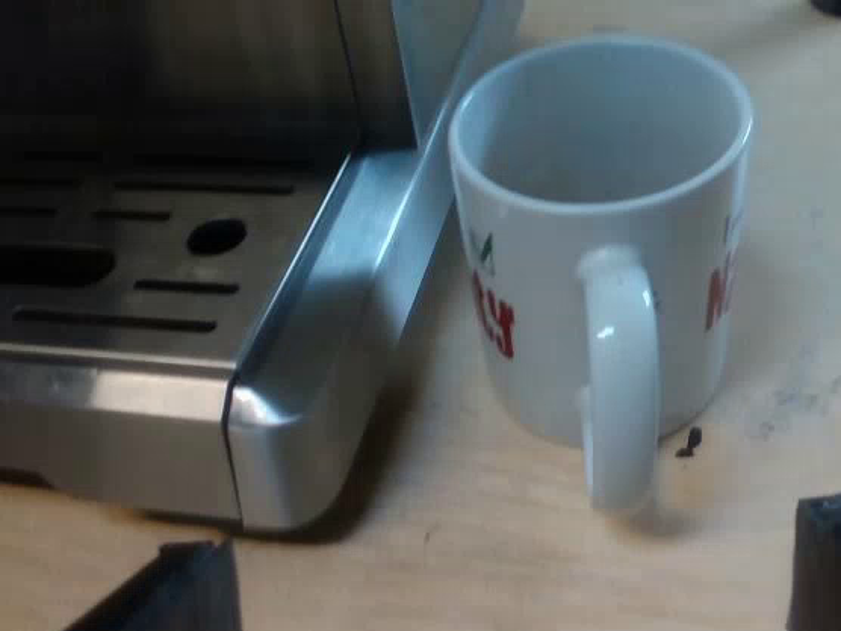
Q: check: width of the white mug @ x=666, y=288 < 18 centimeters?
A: yes
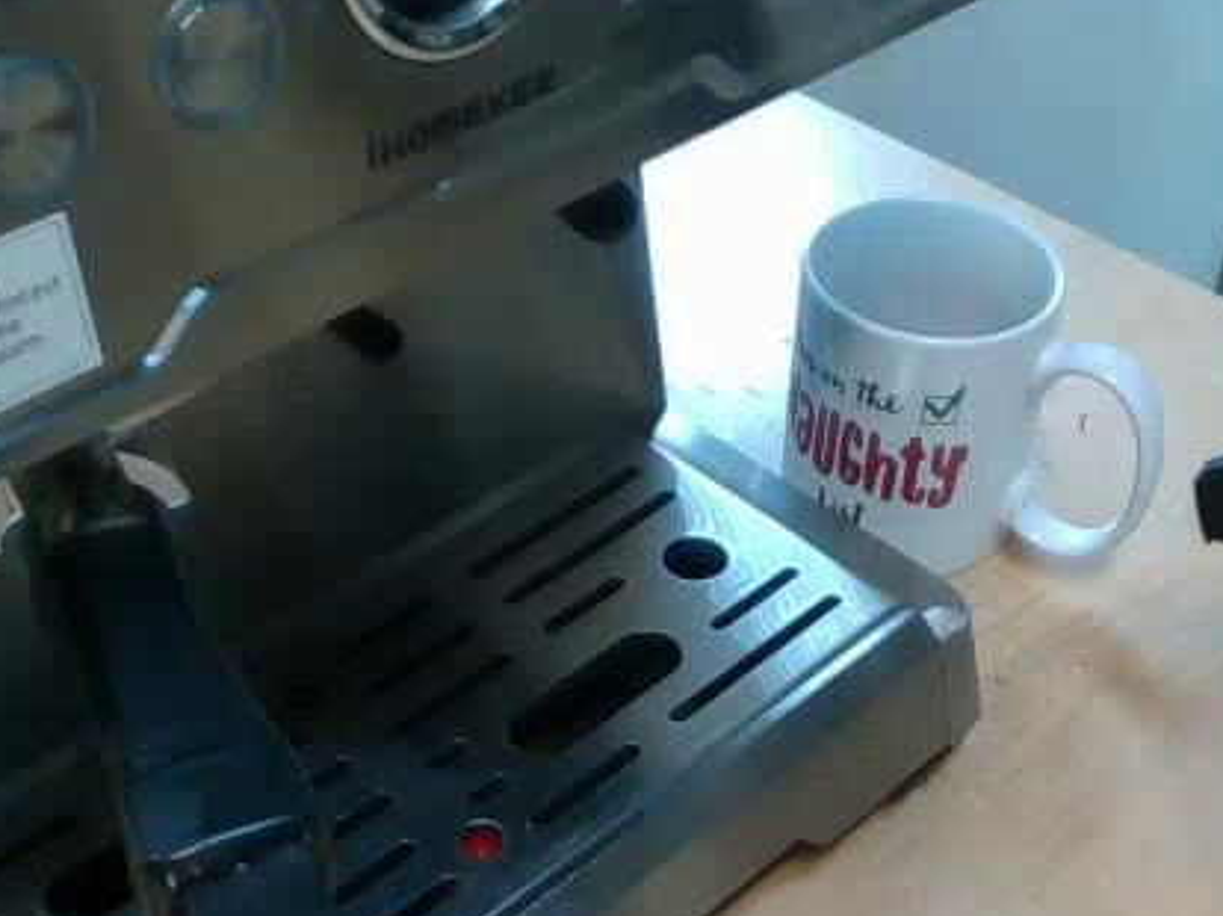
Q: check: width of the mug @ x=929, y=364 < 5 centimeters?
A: no
